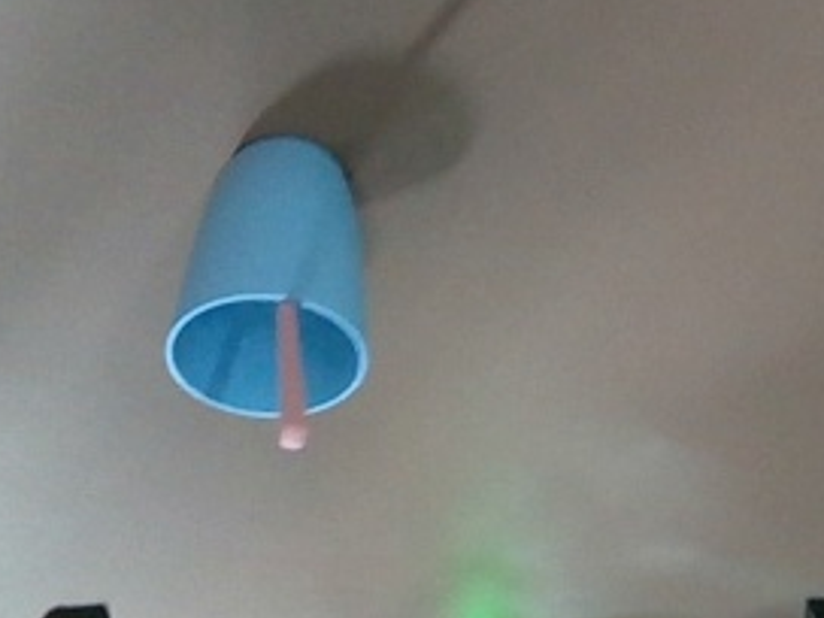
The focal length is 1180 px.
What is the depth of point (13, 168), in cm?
51.6
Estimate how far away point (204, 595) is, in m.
0.80
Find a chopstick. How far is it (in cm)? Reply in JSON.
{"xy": [295, 374], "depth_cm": 42.7}
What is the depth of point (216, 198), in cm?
49.5
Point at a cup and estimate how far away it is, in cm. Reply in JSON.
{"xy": [277, 249], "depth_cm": 44.8}
